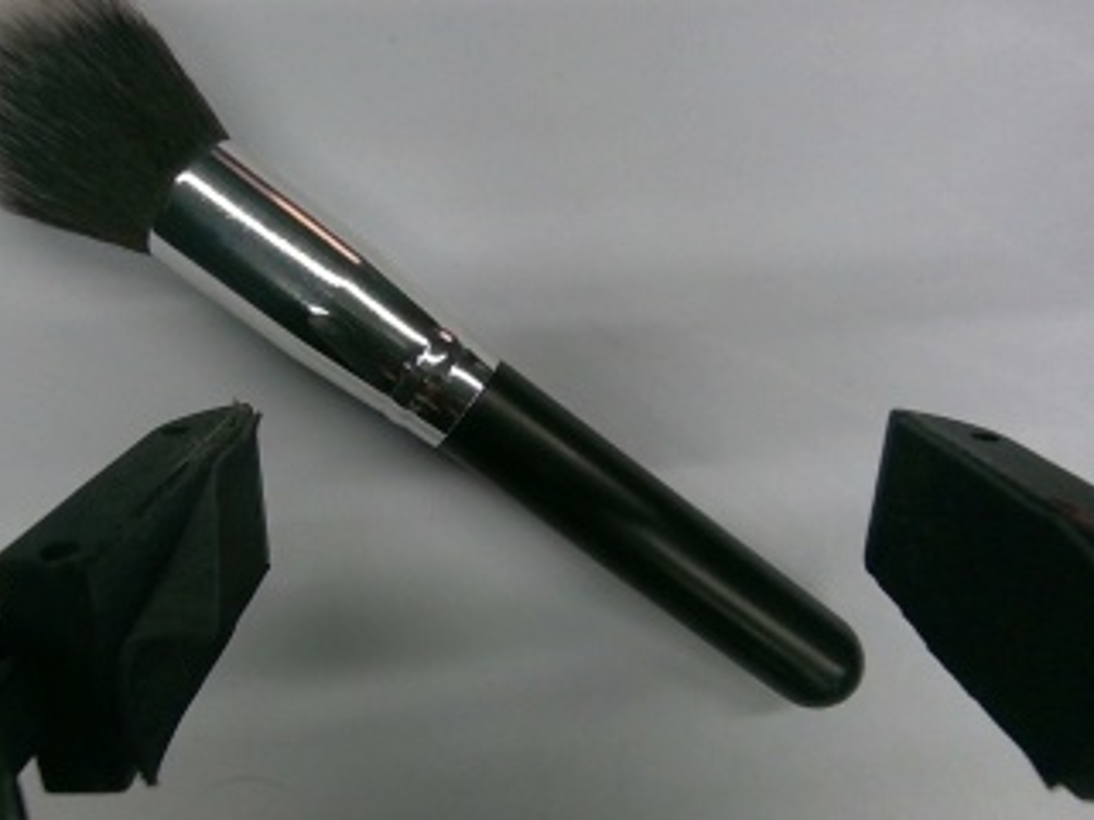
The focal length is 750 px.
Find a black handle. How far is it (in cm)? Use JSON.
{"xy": [517, 439], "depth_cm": 11.0}
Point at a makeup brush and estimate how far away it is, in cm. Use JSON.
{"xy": [87, 134], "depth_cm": 9.6}
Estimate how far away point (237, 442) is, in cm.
8.4
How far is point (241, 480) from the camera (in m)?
0.08
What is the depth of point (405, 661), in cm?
12.1
